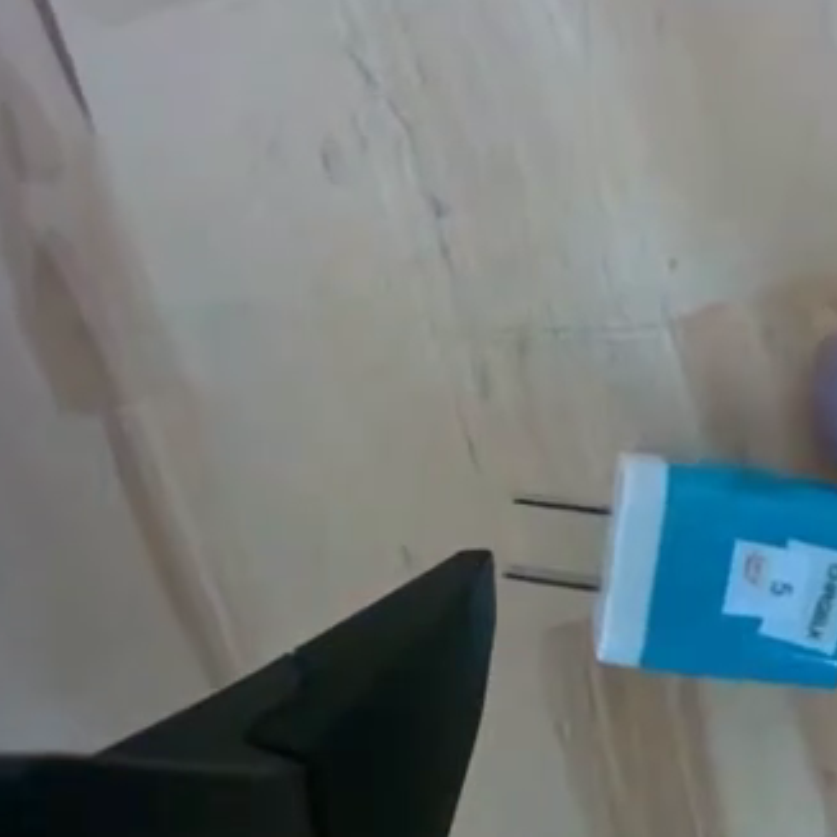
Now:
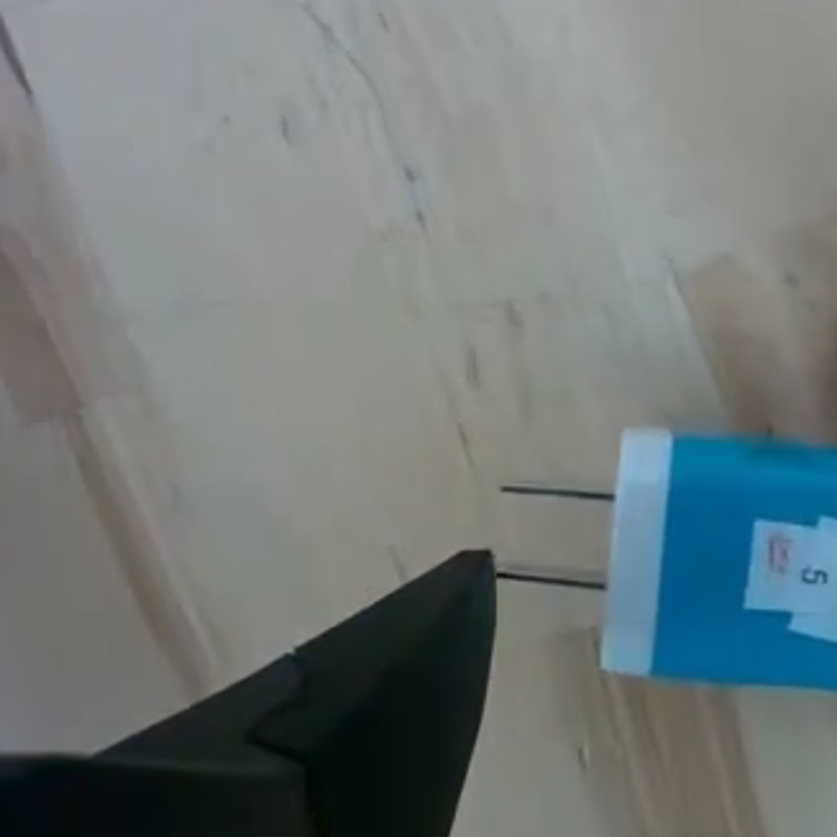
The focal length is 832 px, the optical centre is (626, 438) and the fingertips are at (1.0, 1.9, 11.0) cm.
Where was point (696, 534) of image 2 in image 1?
[683, 549]
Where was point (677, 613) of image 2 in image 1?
[664, 614]
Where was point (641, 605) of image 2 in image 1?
[634, 607]
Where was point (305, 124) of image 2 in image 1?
[345, 158]
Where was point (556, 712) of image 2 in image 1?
[542, 695]
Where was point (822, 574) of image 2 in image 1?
[789, 587]
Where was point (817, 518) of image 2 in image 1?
[787, 540]
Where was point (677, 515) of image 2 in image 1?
[669, 533]
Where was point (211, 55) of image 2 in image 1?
[261, 89]
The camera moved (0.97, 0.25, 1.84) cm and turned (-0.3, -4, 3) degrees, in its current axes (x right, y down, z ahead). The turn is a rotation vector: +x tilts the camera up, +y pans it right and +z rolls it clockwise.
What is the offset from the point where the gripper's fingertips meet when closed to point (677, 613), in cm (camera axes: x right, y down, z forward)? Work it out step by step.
Same point in image 1: (664, 614)
Lens distortion: small
Corrected for the turn = (664, 614) rotated by (0.3, 4, -3) degrees = (732, 607)
Shift in x = 732 − 677 = 55 px
Pixels from centre = 732 − 626 = 106 px
Depth = (focal length × move right − pixels from centre × move ahead) ÷ shift = (832 × 0.97 − 106 × 1.84) ÷ 55 = (807.04 − 195.04) ÷ 55 = 612 ÷ 55 = 11.1 cm
Right of the camera = (x − centre x) × depth ÷ focal length = (677 − 626) × 11.1 ÷ 832 = 0.7 cm
Down from the camera = (y − centre y) × depth ÷ focal length = (613 − 438) × 11.1 ÷ 832 = 2.3 cm
From the fingertips = (right, down, depth) − fingertips = (0.7, 2.3, 11.1) − (1.0, 1.9, 11.0) = (-0.3, 0.4, 0.1) cm
Would the fingertips close on that exact spot? yes
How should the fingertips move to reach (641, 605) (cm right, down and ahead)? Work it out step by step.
Same point in image 1: (634, 607)
Lens distortion: small
Corrected for the turn = (634, 607) rotated by (0.3, 4, -3) degrees = (701, 601)
Shift in x = 701 − 641 = 60 px
Pixels from centre = 701 − 626 = 75 px
Depth = (focal length × move right − pixels from centre × move ahead) ÷ shift = (832 × 0.97 − 75 × 1.84) ÷ 60 = (807.04 − 138) ÷ 60 = 669.04 ÷ 60 = 11.2 cm
Right of the camera = (x − centre x) × depth ÷ focal length = (641 − 626) × 11.2 ÷ 832 = 0.2 cm
Down from the camera = (y − centre y) × depth ÷ focal length = (605 − 438) × 11.2 ÷ 832 = 2.2 cm
From the fingertips = (right, down, depth) − fingertips = (0.2, 2.2, 11.2) − (1.0, 1.9, 11.0) = (-0.8, 0.3, 0.2) cm
Would the fingertips close on that exact spot? yes
